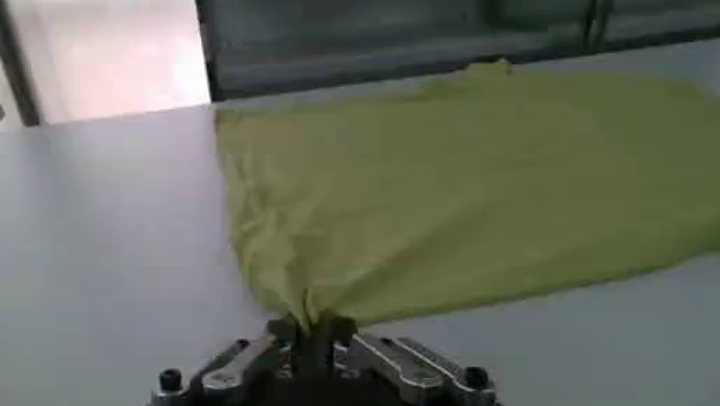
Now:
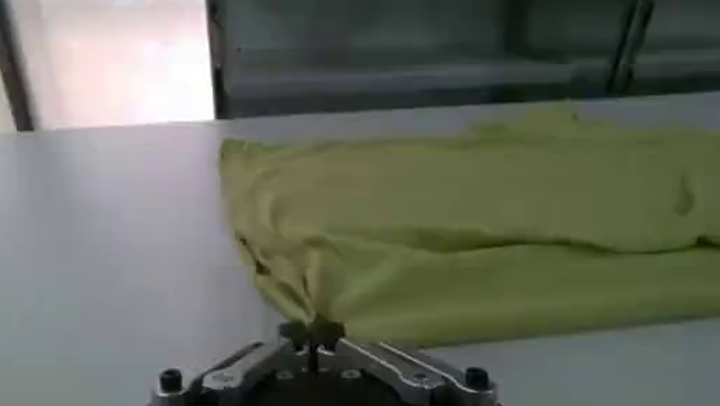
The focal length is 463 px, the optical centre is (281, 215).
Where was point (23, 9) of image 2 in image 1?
[24, 19]
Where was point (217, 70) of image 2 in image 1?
[209, 64]
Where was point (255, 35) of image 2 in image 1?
[243, 27]
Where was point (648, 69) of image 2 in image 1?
[621, 31]
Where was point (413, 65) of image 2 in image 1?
[394, 44]
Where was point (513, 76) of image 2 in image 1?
[490, 48]
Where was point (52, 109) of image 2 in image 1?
[58, 109]
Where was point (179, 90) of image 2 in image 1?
[176, 85]
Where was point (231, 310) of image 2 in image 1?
[207, 236]
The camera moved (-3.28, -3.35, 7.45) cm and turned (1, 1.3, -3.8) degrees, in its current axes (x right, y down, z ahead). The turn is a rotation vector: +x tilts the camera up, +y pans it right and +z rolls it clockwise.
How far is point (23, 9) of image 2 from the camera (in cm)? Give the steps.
Same point in image 1: (24, 19)
Lens distortion: small
Corrected for the turn = (24, 19) rotated by (-1, -1.3, 3.8) degrees = (26, 9)
Disparity in x = 26 - 23 = 3 px, too small to triangulate
Depth by eye ≈ 146.1 cm
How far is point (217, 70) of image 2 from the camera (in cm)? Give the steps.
Same point in image 1: (209, 64)
Lens distortion: small
Corrected for the turn = (209, 64) rotated by (-1, -1.3, 3.8) degrees = (209, 68)
Disparity in x = 209 - 217 = -8 px, too small to triangulate
Depth by eye ≈ 95.7 cm
